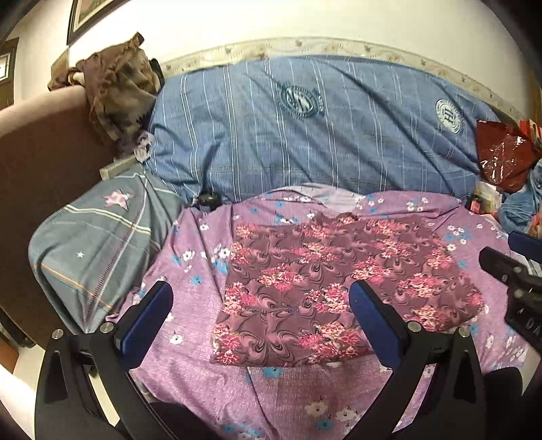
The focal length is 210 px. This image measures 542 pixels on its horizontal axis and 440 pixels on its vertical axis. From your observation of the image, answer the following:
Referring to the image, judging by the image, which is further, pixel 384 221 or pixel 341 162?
pixel 341 162

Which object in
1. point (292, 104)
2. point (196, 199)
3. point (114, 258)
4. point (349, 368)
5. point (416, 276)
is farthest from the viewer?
point (196, 199)

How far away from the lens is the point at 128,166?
0.602m

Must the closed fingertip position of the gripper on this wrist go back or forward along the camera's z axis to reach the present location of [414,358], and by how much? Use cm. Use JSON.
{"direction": "back", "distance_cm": 8.6}

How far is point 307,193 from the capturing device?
0.538 meters

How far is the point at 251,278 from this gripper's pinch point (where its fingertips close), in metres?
0.192

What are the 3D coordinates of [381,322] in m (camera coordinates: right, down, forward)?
(0.050, 0.042, 0.068)

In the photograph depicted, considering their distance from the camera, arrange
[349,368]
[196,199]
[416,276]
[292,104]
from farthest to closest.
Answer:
[196,199]
[292,104]
[416,276]
[349,368]

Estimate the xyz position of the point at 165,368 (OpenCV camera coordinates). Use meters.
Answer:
(-0.127, 0.196, 0.207)

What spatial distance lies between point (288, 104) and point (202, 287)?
507mm

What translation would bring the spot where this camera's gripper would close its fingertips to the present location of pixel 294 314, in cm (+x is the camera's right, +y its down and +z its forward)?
(4.6, 9.1, 13.0)

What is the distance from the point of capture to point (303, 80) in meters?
0.494

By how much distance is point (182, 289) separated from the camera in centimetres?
32.8

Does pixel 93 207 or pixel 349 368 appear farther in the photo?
pixel 93 207

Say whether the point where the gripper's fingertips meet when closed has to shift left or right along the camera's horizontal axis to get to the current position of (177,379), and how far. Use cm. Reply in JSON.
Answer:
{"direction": "left", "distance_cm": 10.8}

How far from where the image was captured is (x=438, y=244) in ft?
1.036

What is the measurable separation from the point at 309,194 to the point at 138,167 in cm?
55.3

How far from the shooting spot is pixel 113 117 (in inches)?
20.35

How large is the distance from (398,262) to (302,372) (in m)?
0.244

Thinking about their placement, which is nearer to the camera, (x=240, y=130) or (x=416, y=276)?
(x=416, y=276)

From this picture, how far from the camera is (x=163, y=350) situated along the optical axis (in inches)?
8.93

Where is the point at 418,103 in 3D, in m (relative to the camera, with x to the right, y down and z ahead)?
(0.493, -0.369, 0.433)

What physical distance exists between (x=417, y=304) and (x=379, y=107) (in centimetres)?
52.7

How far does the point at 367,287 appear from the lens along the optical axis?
0.304 ft

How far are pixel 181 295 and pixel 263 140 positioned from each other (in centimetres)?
43.8

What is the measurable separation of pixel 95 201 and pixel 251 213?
1.412 feet

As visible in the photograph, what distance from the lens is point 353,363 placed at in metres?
0.198
